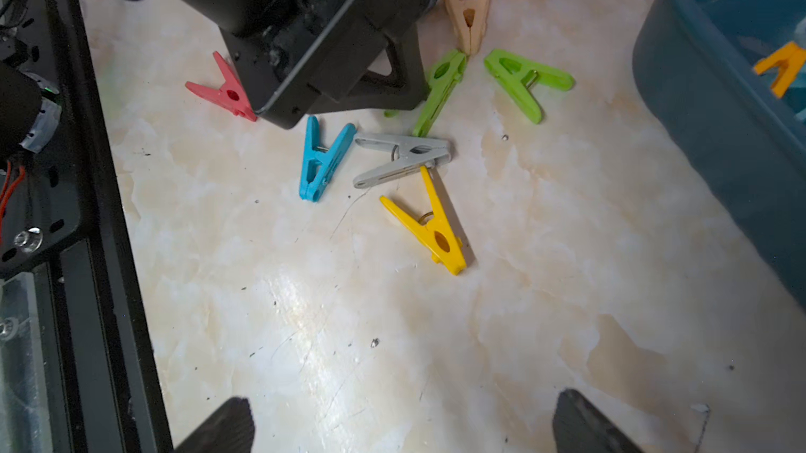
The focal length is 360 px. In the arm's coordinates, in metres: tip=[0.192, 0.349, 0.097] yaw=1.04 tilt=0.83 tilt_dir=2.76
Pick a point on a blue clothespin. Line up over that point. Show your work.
Blue clothespin: pixel (322, 160)
Where the gripper would land: (435, 391)
Error right in the picture ≈ -0.062 m
Error up in the picture ≈ 0.114 m
Picture right, in the arm's axes = (cos(yaw), sin(yaw)) = (cos(1.04), sin(1.04)) = (0.506, 0.862)
Picture up, in the arm's axes = (-sin(yaw), cos(yaw)) = (-0.862, 0.506)
Move = error right × picture right + error up × picture up = -0.062 × (0.506, 0.862) + 0.114 × (-0.862, 0.506) = (-0.130, 0.004) m
Goal = tip + move = (0.192, 0.349) + (-0.130, 0.004) = (0.062, 0.353) m
Distance to move = √((-0.130)² + 0.004²) = 0.130 m
Lined up before the move (within 0.02 m)? 0.130 ≥ 0.02, so no
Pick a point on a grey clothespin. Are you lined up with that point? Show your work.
Grey clothespin: pixel (414, 151)
Where the gripper would land: (435, 391)
Error right in the picture ≈ -0.009 m
Error up in the picture ≈ 0.118 m
Picture right, in the arm's axes = (cos(yaw), sin(yaw)) = (cos(1.04), sin(1.04)) = (0.506, 0.862)
Picture up, in the arm's axes = (-sin(yaw), cos(yaw)) = (-0.862, 0.506)
Move = error right × picture right + error up × picture up = -0.009 × (0.506, 0.862) + 0.118 × (-0.862, 0.506) = (-0.106, 0.052) m
Goal = tip + move = (0.192, 0.349) + (-0.106, 0.052) = (0.086, 0.401) m
Distance to move = √((-0.106)² + 0.052²) = 0.118 m
Lined up (within 0.02 m)? 0.118 ≥ 0.02, so no
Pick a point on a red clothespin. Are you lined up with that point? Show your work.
Red clothespin: pixel (229, 98)
Where the gripper would land: (435, 391)
Error right in the picture ≈ -0.129 m
Error up in the picture ≈ 0.161 m
Picture right, in the arm's axes = (cos(yaw), sin(yaw)) = (cos(1.04), sin(1.04)) = (0.506, 0.862)
Picture up, in the arm's axes = (-sin(yaw), cos(yaw)) = (-0.862, 0.506)
Move = error right × picture right + error up × picture up = -0.129 × (0.506, 0.862) + 0.161 × (-0.862, 0.506) = (-0.204, -0.030) m
Goal = tip + move = (0.192, 0.349) + (-0.204, -0.030) = (-0.012, 0.319) m
Distance to move = √((-0.204)² + (-0.030)²) = 0.206 m
Lined up (within 0.02 m)? 0.206 ≥ 0.02, so no
